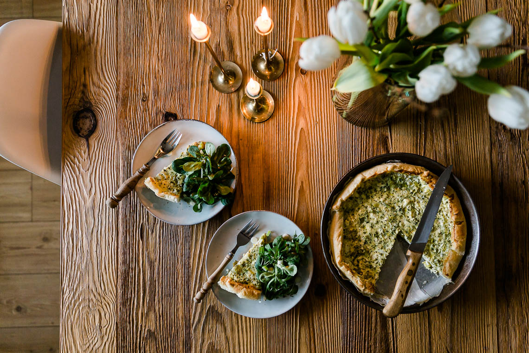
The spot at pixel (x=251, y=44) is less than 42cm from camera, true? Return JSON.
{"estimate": false}
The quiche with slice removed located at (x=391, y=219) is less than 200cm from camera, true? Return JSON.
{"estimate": true}
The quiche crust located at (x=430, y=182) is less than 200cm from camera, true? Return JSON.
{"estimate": true}
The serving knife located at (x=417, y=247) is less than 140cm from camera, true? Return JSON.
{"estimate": true}
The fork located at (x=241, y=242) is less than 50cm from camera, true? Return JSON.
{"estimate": false}
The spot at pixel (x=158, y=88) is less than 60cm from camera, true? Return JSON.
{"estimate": false}
